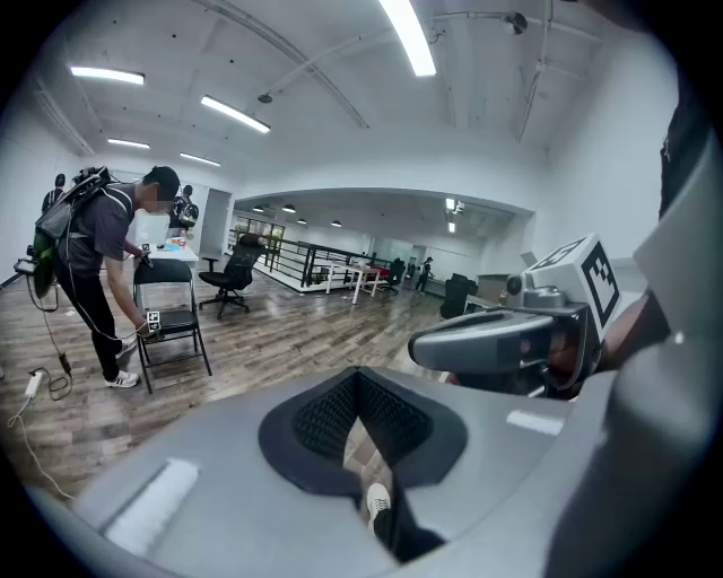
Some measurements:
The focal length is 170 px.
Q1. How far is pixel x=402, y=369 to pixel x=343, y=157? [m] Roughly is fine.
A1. Roughly 3.5 m.

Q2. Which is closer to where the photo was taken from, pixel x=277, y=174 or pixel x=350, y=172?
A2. Pixel x=350, y=172 is in front.

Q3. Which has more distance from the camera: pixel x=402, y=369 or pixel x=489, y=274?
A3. Pixel x=489, y=274 is the more distant one.

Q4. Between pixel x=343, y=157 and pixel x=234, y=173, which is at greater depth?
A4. Probably pixel x=234, y=173.

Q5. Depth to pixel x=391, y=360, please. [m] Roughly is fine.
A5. Approximately 1.8 m.

